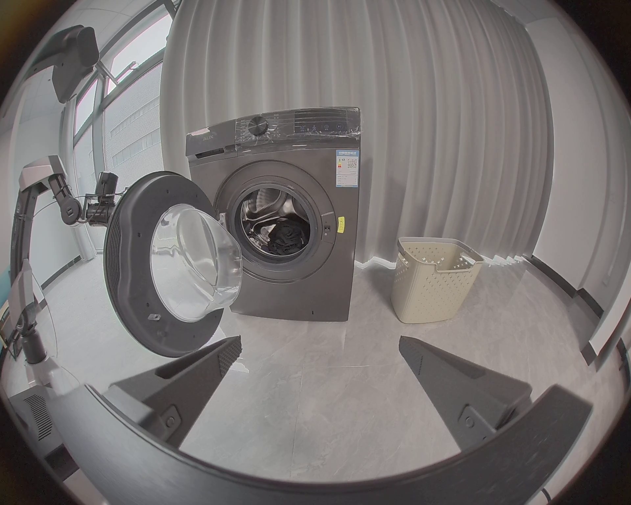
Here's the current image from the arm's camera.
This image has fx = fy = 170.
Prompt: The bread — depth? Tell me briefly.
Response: I can't find the bread in this picture.

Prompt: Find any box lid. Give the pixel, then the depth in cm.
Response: I can't tell, because I don't see any box lid.

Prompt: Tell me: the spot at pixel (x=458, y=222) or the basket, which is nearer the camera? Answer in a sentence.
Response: Looking at the spot at pixel (x=458, y=222) and the basket, what sits nearer the lens is the basket.

